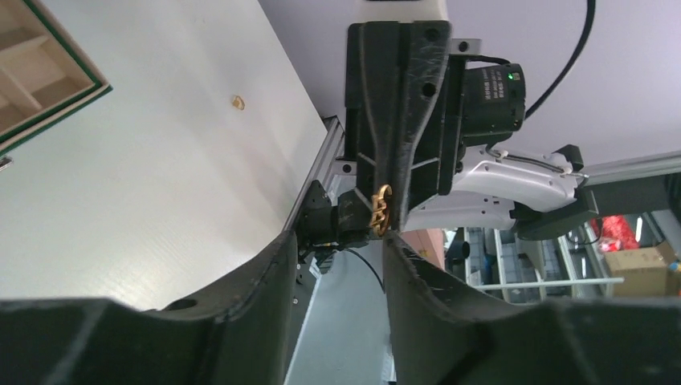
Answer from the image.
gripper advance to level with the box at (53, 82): 153 mm
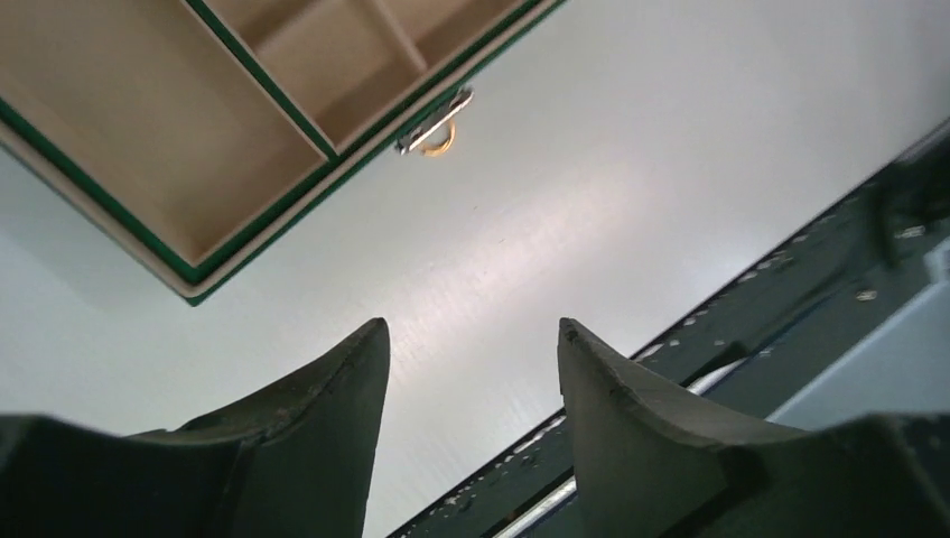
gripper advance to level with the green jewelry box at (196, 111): 70 mm
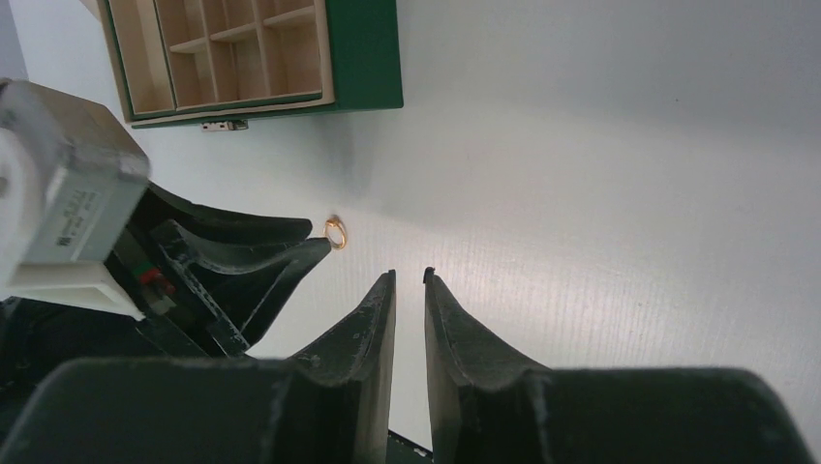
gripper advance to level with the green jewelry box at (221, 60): 172 mm
